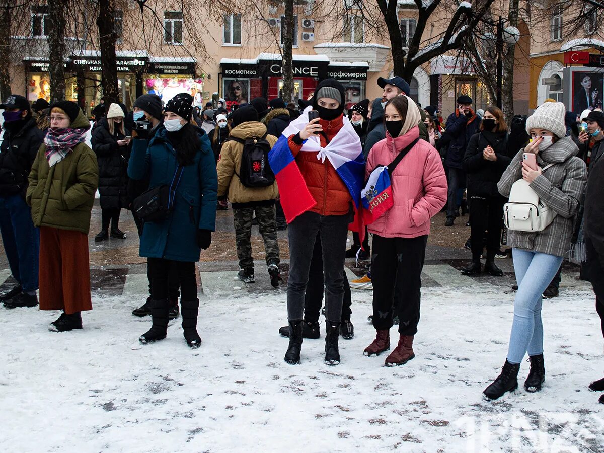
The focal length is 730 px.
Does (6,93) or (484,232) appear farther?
(6,93)

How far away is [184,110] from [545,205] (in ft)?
9.51

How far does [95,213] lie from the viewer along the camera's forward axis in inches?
560

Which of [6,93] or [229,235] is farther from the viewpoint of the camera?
[6,93]

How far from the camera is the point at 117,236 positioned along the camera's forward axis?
11.4 metres

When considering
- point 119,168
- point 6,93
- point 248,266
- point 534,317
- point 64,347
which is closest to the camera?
point 534,317

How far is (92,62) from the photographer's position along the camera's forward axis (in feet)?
95.1

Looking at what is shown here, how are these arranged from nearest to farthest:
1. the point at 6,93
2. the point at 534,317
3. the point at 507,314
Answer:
the point at 534,317, the point at 507,314, the point at 6,93

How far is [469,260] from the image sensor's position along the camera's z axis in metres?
9.67

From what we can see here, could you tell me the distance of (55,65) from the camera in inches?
664

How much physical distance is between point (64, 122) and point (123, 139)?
4.74 meters

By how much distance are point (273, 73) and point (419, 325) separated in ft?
81.4

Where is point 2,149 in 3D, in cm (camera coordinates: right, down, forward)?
(-300, -77, 732)

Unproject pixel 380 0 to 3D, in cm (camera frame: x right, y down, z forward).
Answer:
(170, -491, 1588)

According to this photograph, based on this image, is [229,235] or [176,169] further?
[229,235]

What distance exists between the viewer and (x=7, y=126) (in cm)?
716

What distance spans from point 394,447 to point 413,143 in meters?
2.37

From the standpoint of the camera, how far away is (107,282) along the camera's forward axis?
27.5 feet

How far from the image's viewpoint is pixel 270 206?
8.44 metres

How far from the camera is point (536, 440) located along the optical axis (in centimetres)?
417

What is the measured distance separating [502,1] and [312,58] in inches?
339

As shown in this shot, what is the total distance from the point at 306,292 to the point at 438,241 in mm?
5523

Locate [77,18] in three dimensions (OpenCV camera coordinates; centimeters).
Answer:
(-531, -493, 1728)
